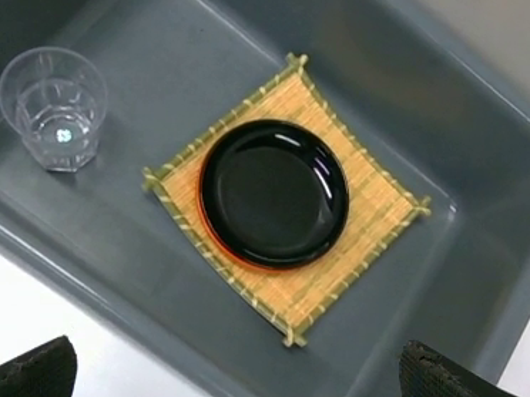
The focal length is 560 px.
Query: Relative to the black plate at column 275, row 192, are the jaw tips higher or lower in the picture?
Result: The jaw tips are lower in the picture.
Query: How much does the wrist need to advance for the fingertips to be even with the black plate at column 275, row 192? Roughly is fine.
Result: Something like 34 centimeters.
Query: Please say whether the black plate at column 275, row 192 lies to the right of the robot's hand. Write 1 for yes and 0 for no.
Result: 1
